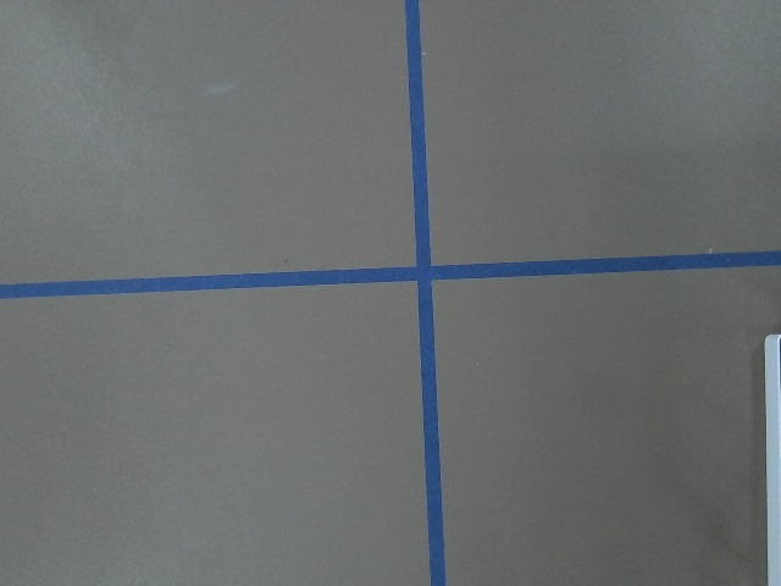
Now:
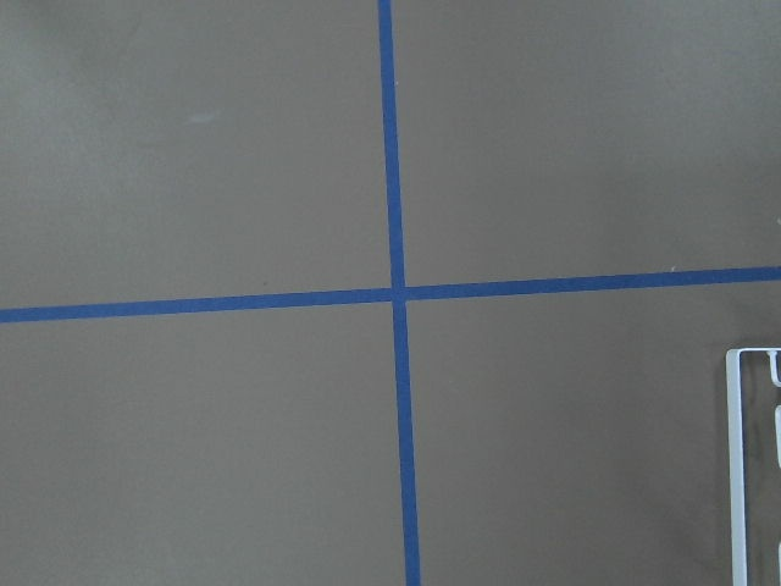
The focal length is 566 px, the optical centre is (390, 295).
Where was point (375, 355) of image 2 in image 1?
[399, 337]
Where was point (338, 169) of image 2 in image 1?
[362, 142]
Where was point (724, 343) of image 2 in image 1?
[763, 328]
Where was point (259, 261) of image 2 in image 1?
[279, 238]
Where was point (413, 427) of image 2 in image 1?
[438, 412]
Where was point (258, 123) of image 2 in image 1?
[278, 95]
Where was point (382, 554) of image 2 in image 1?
[405, 542]
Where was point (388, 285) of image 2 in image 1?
[413, 263]
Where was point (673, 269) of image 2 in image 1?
[710, 250]
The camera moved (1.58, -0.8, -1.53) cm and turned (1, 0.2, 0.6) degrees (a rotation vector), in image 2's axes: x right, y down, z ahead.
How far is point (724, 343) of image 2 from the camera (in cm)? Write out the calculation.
Match in image 1: (763, 328)
Lens distortion: small
With the camera's turn undone = (763, 328) rotated by (-1, -0.2, -0.6) degrees = (761, 334)
Shift in x = 761 - 724 = 37 px
Pixels from centre = 761 - 390 = 371 px
Depth = (focal length · move right - pixels from centre · move ahead) / shift = (566 · 1.58 - 371 · (-1.53)) / 37 = (894.28 - (-567.63)) / 37 = 1461.91 / 37 = 39.5 cm
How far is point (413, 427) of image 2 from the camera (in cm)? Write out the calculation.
Match in image 1: (438, 412)
Lens distortion: small
With the camera's turn undone = (438, 412) rotated by (-1, -0.2, -0.6) degrees = (437, 422)
Shift in x = 437 - 413 = 24 px
Pixels from centre = 437 - 390 = 47 px
Depth = (focal length · move right - pixels from centre · move ahead) / shift = (566 · 1.58 - 47 · (-1.53)) / 24 = (894.28 - (-71.91)) / 24 = 966.19 / 24 = 40.3 cm
